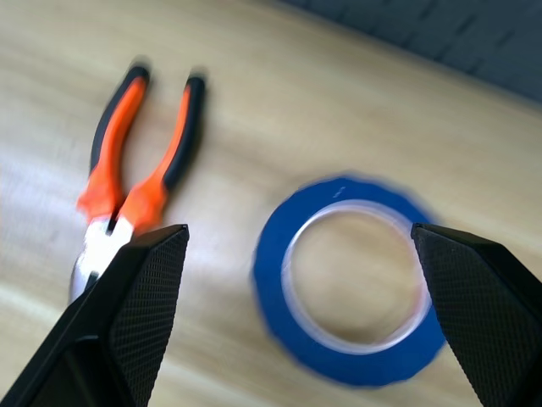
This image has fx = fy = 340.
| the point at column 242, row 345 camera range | 0.18 metres |
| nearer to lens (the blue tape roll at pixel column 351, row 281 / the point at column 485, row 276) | The point at column 485, row 276 |
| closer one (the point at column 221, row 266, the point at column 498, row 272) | The point at column 498, row 272 |
